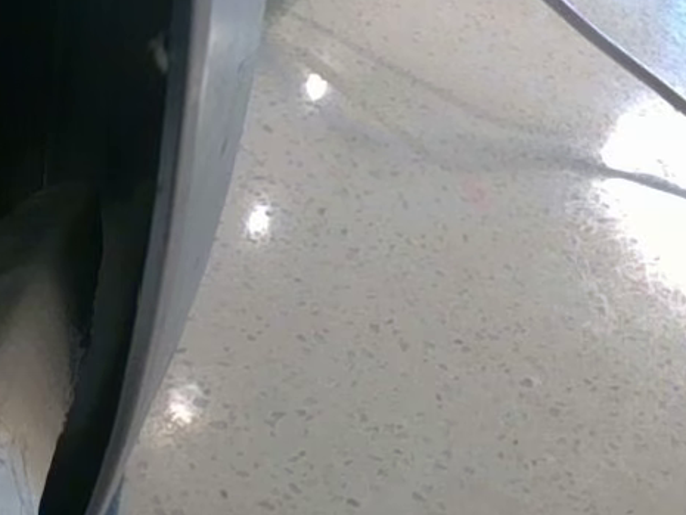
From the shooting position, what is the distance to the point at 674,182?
50.4 cm

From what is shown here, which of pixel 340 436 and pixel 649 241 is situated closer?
pixel 340 436

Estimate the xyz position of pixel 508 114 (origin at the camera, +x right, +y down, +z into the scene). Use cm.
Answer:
(8.6, -7.6, 50.5)

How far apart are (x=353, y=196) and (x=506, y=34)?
219mm

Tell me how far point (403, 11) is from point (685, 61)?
0.660ft

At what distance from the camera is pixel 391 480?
0.996 feet

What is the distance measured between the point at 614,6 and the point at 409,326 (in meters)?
0.402

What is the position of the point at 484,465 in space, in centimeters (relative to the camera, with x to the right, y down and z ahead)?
(4.7, 7.0, 31.9)

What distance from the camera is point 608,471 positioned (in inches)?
13.09

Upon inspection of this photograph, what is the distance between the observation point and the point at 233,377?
317mm

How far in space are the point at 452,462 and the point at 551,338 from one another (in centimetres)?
8.5

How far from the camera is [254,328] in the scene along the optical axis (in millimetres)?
336

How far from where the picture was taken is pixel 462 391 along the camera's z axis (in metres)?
0.343

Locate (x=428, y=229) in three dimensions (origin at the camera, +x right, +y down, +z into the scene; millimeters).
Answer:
(36, -12, 410)

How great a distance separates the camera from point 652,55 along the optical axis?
0.620m

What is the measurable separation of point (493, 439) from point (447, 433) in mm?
17

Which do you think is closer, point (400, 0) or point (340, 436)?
point (340, 436)

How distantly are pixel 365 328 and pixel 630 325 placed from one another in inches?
4.80

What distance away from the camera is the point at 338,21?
1.733 ft

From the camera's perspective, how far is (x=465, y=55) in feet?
1.776
